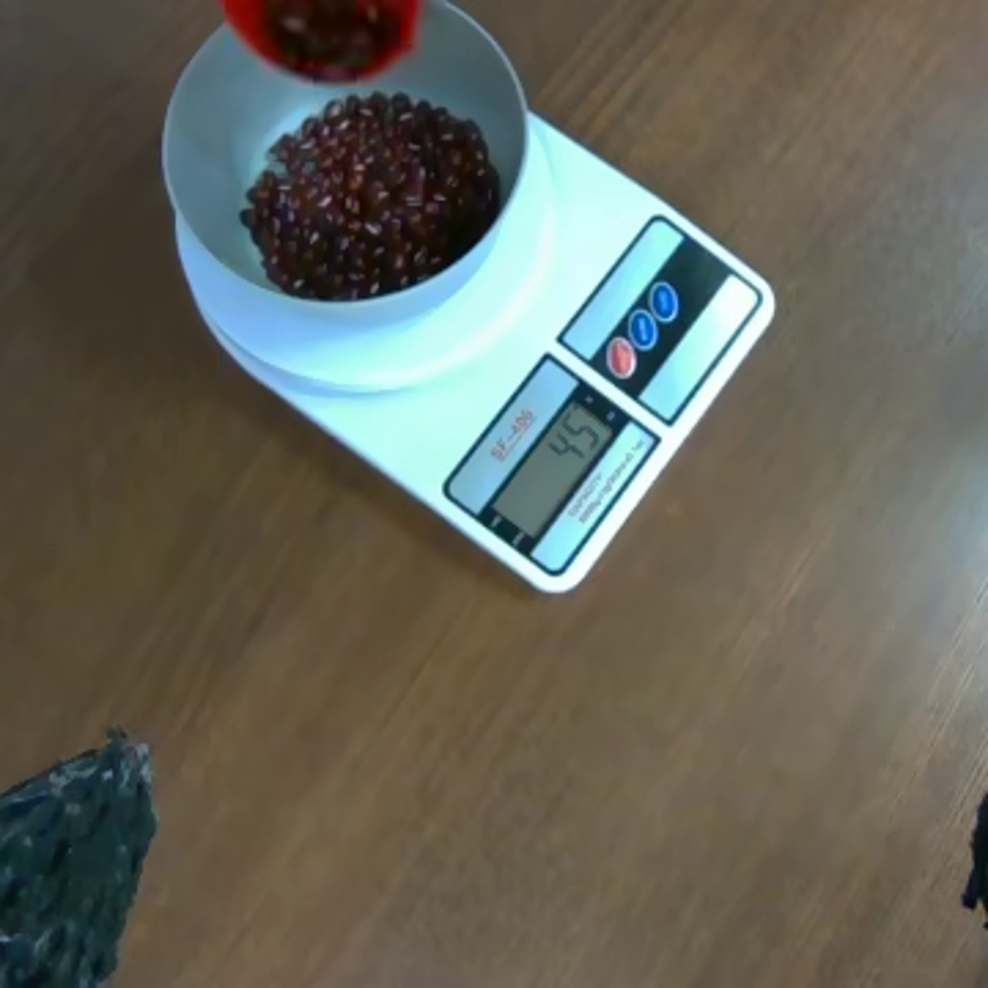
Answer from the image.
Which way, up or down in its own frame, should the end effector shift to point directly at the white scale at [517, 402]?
Down
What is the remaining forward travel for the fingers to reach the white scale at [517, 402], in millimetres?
252 mm
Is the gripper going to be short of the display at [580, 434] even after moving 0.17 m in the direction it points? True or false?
True
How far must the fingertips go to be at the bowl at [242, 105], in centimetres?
30.9 cm
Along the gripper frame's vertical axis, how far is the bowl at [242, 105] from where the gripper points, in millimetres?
Up by 58 mm
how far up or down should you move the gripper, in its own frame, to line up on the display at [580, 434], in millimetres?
Down by 58 mm
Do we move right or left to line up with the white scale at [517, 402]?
Left
